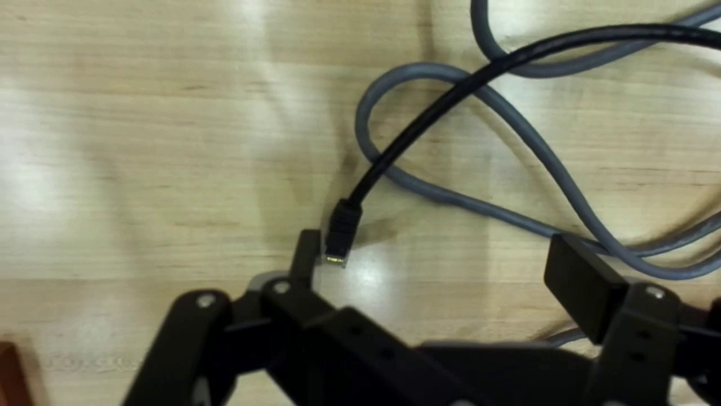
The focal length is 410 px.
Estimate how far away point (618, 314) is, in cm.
9.7
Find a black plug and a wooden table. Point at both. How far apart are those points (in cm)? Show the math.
Black plug: at (342, 228), depth: about 17.5 cm
Wooden table: at (168, 141), depth: about 17.1 cm
Offset in the image plane: about 8.0 cm
Depth offset = 17.5 - 17.1 = 0.4 cm
Distance = sqrt(offset in the image plane^2 + depth offset^2) = sqrt(8.0^2 + 0.4^2) = 8.0 cm
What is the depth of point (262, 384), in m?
0.21
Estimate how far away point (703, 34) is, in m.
0.15
